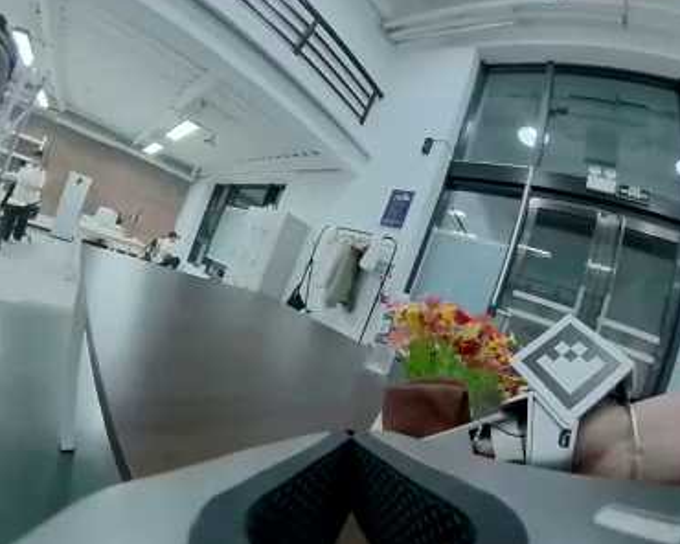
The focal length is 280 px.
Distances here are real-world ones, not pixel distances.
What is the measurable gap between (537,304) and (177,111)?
5202 millimetres

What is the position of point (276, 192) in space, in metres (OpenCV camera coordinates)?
(-1.142, -1.451, 4.916)

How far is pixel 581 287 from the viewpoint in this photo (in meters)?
2.04

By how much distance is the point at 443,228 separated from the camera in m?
3.06

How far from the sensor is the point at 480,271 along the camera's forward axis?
2680mm

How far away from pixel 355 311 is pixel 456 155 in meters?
2.23

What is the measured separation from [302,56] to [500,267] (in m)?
3.08

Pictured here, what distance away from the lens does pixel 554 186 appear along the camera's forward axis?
2318mm

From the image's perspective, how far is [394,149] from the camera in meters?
3.30

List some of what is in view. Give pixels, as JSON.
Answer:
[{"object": "flowers", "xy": [447, 340]}]

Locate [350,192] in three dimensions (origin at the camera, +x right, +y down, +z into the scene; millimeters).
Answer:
(126, -1034, 3534)

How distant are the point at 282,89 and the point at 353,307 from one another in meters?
2.33

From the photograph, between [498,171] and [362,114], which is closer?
[498,171]

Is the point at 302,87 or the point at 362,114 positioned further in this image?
the point at 362,114

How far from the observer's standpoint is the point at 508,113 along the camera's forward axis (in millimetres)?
2959

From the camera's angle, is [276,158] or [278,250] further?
[276,158]

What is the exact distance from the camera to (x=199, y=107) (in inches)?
137.31

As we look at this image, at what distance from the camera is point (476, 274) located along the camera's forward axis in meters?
2.70
